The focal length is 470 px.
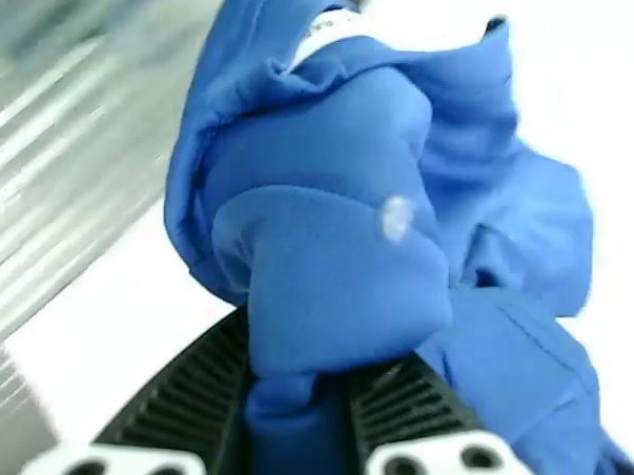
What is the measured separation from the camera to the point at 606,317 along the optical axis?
29.9 centimetres

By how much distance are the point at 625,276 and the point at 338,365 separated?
0.923 feet

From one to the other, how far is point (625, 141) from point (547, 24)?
0.394 ft

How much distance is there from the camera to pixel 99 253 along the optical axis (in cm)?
40.6

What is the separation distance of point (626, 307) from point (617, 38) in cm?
21.4

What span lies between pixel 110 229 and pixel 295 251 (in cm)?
35.8

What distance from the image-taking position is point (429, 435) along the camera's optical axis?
83mm

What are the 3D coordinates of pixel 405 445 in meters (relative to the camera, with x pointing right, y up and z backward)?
(0.014, -0.034, -0.077)

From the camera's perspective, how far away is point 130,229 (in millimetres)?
406

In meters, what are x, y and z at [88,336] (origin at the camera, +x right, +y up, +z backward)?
(-0.178, -0.078, -0.375)

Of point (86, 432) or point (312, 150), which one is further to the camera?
point (86, 432)

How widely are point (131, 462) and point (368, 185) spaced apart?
66 millimetres

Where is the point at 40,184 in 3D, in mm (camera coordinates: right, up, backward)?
(-221, 42, -384)

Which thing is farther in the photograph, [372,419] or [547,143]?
[547,143]

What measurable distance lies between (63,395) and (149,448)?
336 millimetres

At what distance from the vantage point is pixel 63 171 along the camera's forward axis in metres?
0.386

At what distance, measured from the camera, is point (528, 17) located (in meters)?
0.391

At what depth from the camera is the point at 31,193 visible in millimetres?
385

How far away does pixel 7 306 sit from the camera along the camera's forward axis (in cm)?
40.1

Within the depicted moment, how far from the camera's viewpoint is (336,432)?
0.096m

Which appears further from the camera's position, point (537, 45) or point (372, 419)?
point (537, 45)
